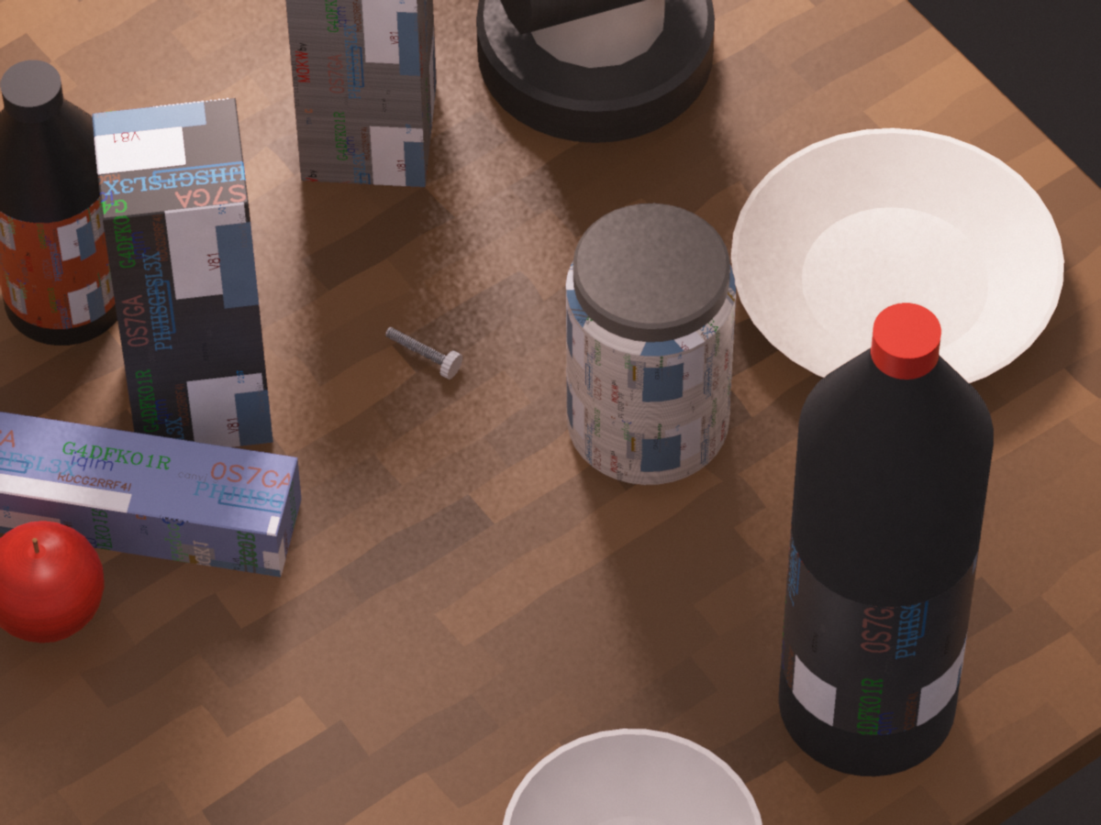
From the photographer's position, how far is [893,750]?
207.3cm

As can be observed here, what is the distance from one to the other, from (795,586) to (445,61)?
1.557 feet

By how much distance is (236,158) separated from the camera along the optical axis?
2056 mm

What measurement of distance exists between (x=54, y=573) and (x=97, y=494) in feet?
0.196

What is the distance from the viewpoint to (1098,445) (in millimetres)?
2203

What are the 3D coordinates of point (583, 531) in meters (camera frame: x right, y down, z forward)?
(0.017, 0.060, 2.175)

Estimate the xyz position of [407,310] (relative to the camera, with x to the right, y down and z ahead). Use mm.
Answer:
(-75, -54, 2255)

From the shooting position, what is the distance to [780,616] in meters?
2.145

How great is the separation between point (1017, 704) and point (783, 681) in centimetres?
12.2

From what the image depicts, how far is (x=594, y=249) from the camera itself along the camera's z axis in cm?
210.4

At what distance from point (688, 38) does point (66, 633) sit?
48.5 cm

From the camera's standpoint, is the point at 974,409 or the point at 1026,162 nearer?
the point at 974,409

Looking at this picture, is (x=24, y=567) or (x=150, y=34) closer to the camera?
(x=24, y=567)

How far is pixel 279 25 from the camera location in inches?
93.20

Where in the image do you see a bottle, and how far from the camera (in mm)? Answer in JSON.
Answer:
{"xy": [50, 213], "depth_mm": 2150}

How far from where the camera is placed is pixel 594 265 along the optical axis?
6.884ft

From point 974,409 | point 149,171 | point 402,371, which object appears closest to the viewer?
point 974,409

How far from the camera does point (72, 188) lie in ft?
7.033

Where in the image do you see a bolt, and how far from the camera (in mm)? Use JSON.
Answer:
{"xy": [428, 353], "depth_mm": 2228}
